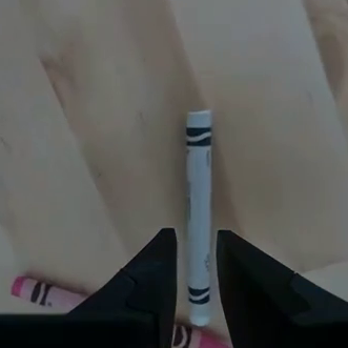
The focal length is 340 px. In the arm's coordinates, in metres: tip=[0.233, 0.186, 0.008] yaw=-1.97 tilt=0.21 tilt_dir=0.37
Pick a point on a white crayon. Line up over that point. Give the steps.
White crayon: pixel (197, 211)
Going straight down, the gripper lands at: (202, 220)
Error right in the image ≈ -0.002 m
Error up in the image ≈ 0.003 m
Image right, in the arm's axes = (cos(yaw), sin(yaw)) = (cos(-1.97), sin(-1.97)) = (-0.389, -0.921)
Image up, in the arm's axes = (-sin(yaw), cos(yaw)) = (0.921, -0.389)
Move = error right × image right + error up × image up = -0.002 × (-0.389, -0.921) + 0.003 × (0.921, -0.389) = (0.004, 0.001) m
Target = tip + move = (0.233, 0.186) + (0.004, 0.001) = (0.237, 0.187) m
Length of the move = √(0.004² + 0.001²) = 0.004 m
Lined up before moving (within 0.02 m)? 0.004 < 0.02, so yes
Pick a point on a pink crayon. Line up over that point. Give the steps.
Pink crayon: pixel (48, 296)
Going straight down, the gripper lands at: (202, 220)
Error right in the image ≈ -0.062 m
Error up in the image ≈ -0.035 m
Image right, in the arm's axes = (cos(yaw), sin(yaw)) = (cos(-1.97), sin(-1.97)) = (-0.389, -0.921)
Image up, in the arm's axes = (-sin(yaw), cos(yaw)) = (0.921, -0.389)
Move = error right × image right + error up × image up = -0.062 × (-0.389, -0.921) + (-0.035) × (0.921, -0.389) = (-0.008, 0.071) m
Target = tip + move = (0.233, 0.186) + (-0.008, 0.071) = (0.225, 0.257) m
Length of the move = √((-0.008)² + 0.071²) = 0.071 m
Lined up before moving (within 0.02 m)? 0.071 ≥ 0.02, so no
